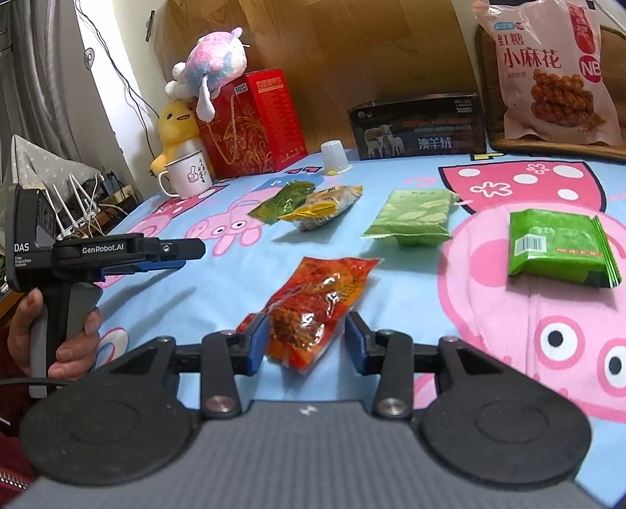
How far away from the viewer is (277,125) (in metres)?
0.516

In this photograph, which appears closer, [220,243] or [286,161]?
[220,243]

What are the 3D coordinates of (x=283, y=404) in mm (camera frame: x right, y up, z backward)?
(-5, -34, -57)

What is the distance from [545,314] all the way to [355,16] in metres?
0.538

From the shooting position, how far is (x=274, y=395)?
14.0 cm

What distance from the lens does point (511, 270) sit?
13.9cm

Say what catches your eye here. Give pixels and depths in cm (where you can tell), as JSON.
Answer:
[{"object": "dark green packet", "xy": [284, 200], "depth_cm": 34.6}, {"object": "bright green packet", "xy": [560, 247]}, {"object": "pale green packet", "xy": [413, 215], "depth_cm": 20.3}, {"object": "pig-print cloth", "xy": [219, 298], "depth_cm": 23.0}, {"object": "red-orange snack packet", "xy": [317, 302], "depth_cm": 14.1}, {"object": "peanut packet", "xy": [325, 206], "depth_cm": 24.8}]

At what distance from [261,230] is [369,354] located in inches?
9.42

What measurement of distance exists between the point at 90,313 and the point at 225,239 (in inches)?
6.75

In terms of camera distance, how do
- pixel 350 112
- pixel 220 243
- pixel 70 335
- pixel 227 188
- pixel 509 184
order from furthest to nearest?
pixel 227 188
pixel 350 112
pixel 220 243
pixel 509 184
pixel 70 335

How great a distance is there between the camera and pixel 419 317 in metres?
0.153

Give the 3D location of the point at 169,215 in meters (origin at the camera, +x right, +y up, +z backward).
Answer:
(-0.261, 0.066, -0.510)

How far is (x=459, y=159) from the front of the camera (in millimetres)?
332

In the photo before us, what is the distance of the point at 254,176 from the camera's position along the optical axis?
54.9 cm

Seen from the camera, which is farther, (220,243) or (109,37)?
(109,37)

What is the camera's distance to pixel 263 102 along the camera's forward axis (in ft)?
1.577

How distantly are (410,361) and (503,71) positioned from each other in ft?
1.541

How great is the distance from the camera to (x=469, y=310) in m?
0.143
